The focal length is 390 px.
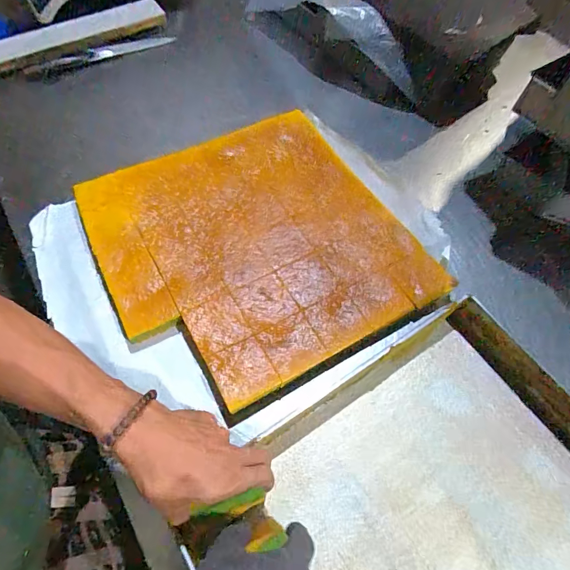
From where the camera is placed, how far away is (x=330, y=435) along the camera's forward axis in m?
0.480

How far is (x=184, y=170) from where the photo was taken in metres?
0.606

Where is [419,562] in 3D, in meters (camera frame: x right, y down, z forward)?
(0.144, 0.297, 0.419)

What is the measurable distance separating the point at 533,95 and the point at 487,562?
23.35 inches

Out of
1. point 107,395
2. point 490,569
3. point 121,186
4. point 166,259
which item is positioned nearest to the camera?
point 107,395

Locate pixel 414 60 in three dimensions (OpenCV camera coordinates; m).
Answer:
(0.184, -0.320, 0.555)

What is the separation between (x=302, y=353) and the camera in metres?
0.495

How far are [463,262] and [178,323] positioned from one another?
460 mm

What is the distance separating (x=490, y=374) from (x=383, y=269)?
192 mm

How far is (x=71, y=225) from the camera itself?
594 millimetres

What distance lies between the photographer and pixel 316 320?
51.7 centimetres

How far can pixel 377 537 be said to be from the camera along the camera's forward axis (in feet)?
1.410

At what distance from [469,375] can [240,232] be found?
0.369 metres

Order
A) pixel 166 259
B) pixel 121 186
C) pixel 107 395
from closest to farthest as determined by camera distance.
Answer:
pixel 107 395 < pixel 166 259 < pixel 121 186

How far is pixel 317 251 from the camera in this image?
56.3 centimetres

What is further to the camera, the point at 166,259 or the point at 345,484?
the point at 166,259

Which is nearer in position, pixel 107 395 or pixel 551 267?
pixel 107 395

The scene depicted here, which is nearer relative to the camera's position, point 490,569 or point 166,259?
point 490,569

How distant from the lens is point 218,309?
517mm

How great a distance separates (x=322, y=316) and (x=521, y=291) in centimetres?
32.2

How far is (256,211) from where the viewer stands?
58.2 cm

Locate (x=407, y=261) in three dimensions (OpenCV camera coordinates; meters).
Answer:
(0.173, -0.033, 0.550)

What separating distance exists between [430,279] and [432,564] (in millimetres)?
324
